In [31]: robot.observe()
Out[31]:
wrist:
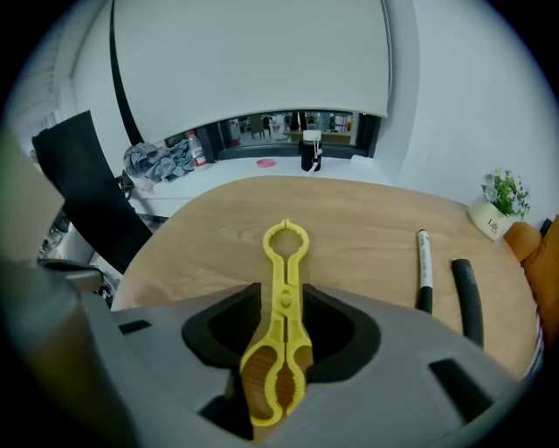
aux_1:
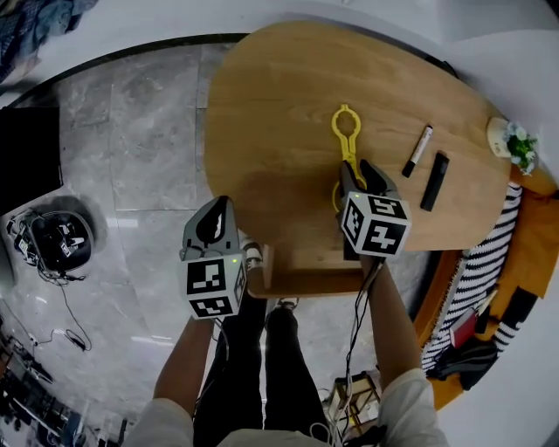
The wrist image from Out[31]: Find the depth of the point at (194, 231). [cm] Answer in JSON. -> {"answer_cm": 20.7}
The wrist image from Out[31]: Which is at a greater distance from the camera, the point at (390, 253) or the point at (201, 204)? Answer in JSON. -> {"answer": "point at (201, 204)"}
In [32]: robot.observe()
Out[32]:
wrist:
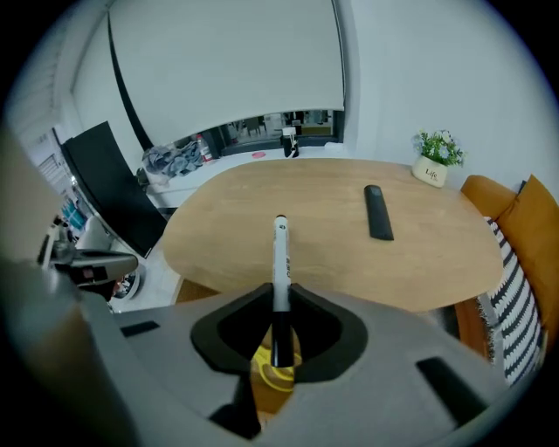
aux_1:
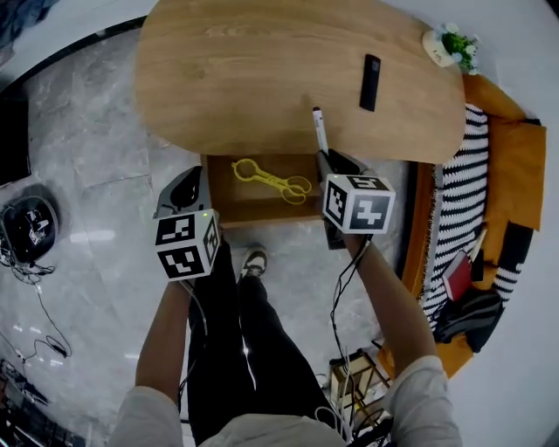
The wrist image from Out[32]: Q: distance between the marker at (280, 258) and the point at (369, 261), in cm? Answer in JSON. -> {"answer_cm": 14.3}
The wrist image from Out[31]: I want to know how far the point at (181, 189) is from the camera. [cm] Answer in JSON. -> {"answer_cm": 62.0}
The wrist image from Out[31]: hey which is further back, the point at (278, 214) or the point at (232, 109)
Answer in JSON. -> {"answer": "point at (232, 109)"}
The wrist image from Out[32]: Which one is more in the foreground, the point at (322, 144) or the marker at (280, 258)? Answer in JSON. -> {"answer": "marker at (280, 258)"}
